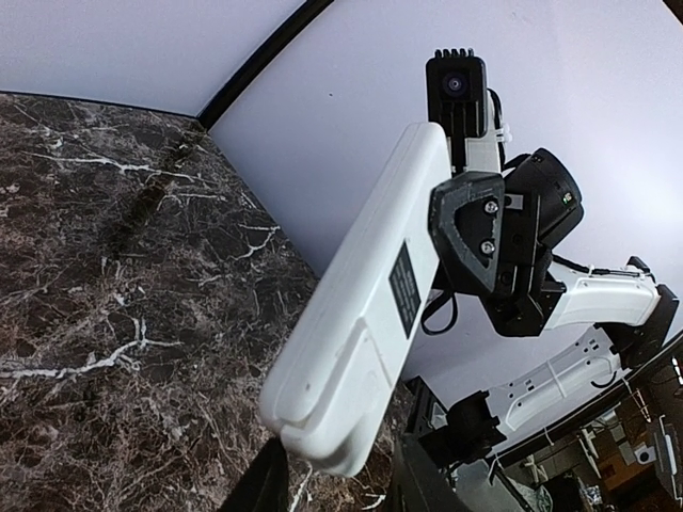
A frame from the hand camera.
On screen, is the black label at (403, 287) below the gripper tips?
Nope.
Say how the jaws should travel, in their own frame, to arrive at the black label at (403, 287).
2.0 centimetres right / 3.0 centimetres up / 4.1 centimetres forward.
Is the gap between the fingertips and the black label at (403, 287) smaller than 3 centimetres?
Nope.
